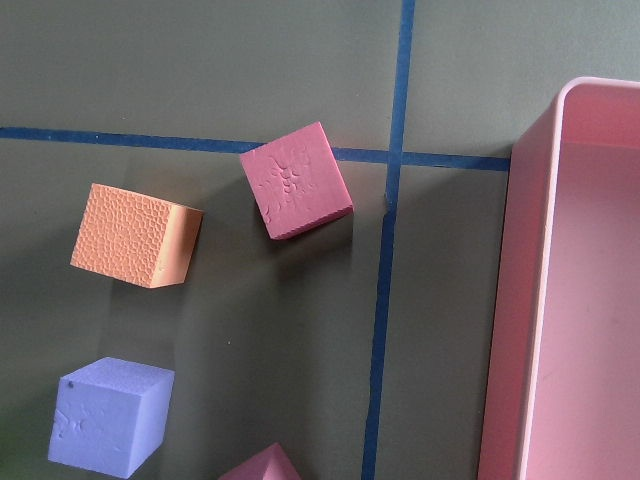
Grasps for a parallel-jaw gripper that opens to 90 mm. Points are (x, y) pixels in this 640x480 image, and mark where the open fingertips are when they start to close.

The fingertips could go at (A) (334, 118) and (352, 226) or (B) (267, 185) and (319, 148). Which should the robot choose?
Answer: A

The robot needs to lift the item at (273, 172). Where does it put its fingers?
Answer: [[250, 207], [353, 164]]

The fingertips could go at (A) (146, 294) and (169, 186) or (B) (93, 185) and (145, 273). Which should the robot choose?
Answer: A

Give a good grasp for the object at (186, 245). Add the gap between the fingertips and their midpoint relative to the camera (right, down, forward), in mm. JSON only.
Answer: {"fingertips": [[142, 288], [152, 185]], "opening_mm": 77, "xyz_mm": [-130, -1, 345]}

